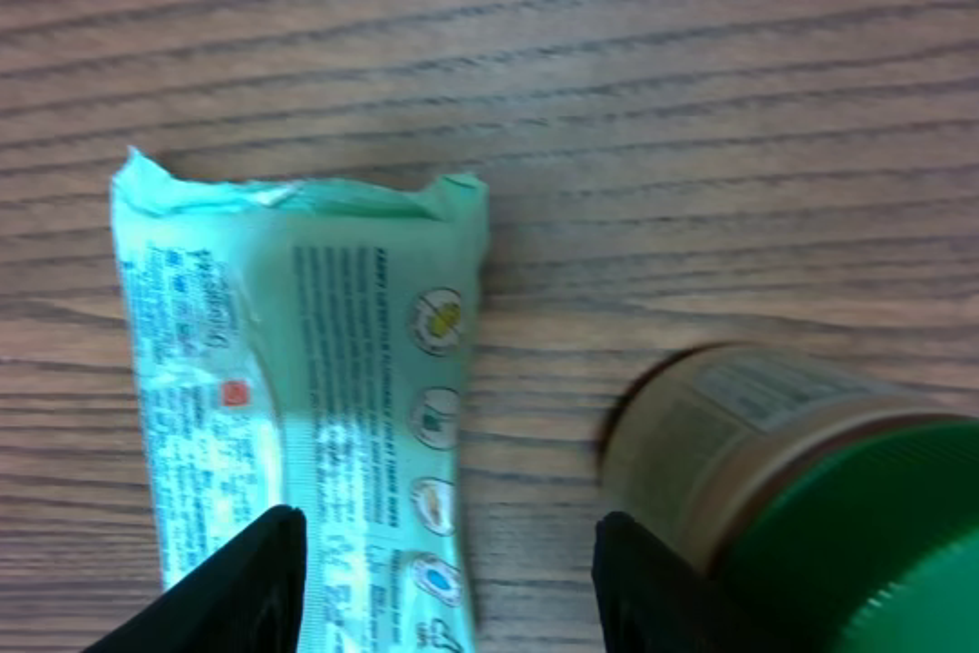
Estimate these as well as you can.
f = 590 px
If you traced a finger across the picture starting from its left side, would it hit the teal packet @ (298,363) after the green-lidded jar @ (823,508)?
no
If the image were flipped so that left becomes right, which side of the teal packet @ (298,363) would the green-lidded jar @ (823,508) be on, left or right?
left
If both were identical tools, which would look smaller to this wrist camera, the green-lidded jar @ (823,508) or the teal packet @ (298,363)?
the teal packet
